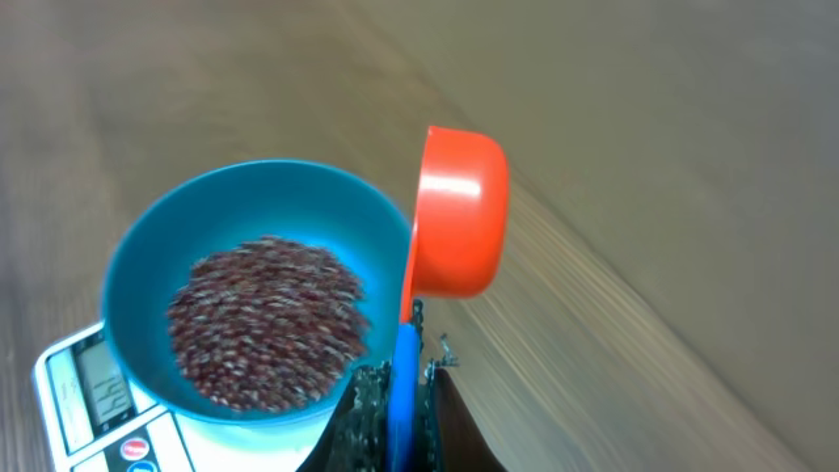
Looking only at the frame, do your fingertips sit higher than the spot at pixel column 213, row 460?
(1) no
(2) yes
2
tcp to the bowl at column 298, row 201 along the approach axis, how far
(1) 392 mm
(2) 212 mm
2
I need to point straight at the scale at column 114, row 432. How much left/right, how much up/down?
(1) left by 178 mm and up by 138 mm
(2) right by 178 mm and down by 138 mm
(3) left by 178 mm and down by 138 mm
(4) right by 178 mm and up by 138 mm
3
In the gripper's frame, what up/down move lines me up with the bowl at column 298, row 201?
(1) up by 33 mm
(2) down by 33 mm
2
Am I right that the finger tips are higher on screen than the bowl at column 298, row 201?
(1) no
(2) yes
1
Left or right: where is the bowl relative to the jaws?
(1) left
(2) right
1
